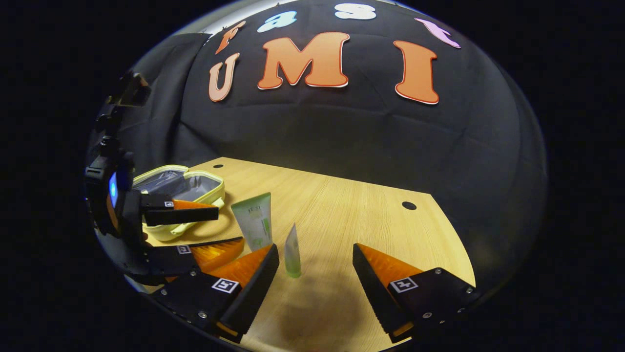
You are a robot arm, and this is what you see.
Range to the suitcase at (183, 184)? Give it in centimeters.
approx. 38.0 centimeters
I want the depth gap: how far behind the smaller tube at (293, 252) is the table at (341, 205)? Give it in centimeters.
approx. 24.7 centimeters
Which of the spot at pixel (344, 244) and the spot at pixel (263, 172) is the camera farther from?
the spot at pixel (263, 172)
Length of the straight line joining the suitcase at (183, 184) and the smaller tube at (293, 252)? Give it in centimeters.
approx. 45.3 centimeters
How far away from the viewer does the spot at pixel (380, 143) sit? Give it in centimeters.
approx. 48.0 centimeters
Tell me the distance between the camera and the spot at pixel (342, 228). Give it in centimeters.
approx. 35.0 centimeters
